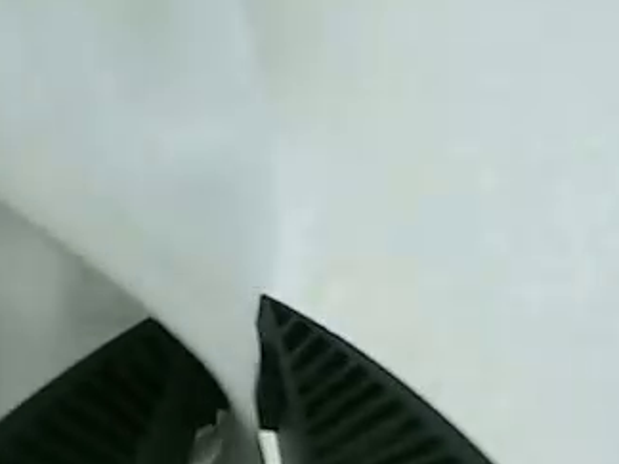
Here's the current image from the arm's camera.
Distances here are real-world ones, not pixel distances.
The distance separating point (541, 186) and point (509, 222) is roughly 0.9 centimetres.
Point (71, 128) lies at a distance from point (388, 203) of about 6.0 centimetres.
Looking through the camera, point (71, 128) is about 14.1 centimetres away.
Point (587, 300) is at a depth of 16.8 centimetres.
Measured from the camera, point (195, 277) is 14.4 centimetres away.
